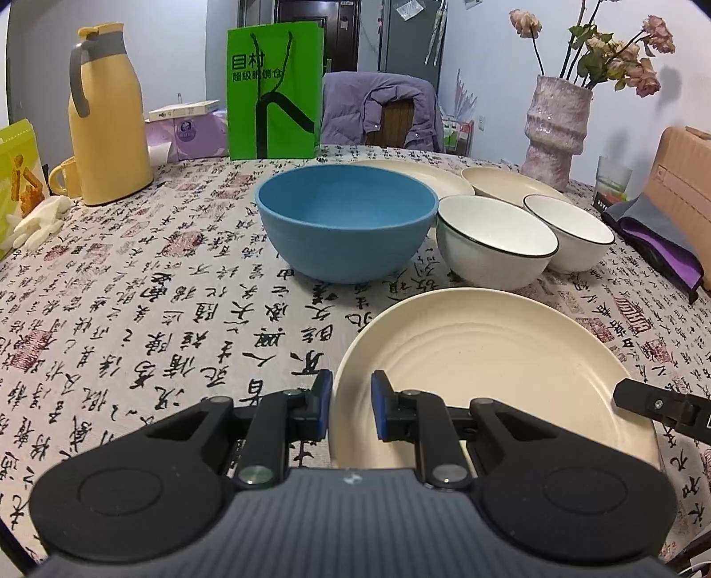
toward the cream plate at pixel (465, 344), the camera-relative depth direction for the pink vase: closer
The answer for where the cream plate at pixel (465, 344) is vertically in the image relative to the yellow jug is down.
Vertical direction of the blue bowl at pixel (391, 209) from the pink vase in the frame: down
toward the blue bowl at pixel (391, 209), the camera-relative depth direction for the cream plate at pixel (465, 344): farther
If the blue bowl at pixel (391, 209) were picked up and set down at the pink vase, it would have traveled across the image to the right.
